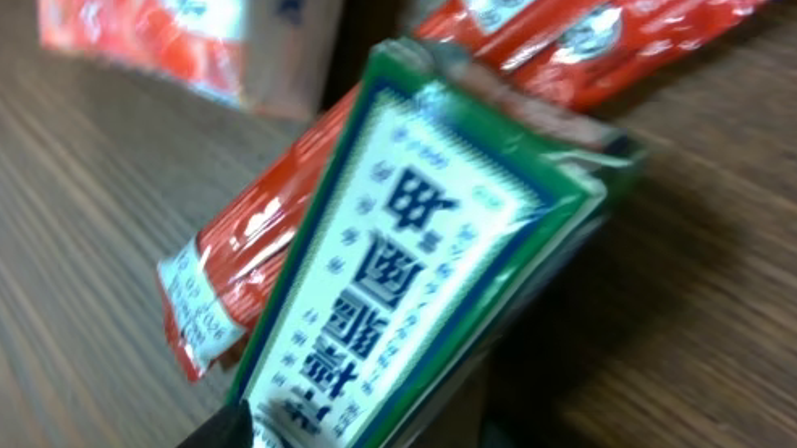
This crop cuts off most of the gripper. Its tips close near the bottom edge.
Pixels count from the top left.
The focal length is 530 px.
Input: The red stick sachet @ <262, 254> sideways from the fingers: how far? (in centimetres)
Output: 2 left
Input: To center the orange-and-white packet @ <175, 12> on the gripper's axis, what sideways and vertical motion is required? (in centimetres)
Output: 3 left, 7 up
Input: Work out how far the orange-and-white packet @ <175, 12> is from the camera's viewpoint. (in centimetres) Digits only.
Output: 9
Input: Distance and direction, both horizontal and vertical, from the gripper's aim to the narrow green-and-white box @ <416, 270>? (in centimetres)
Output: 1 right, 4 up
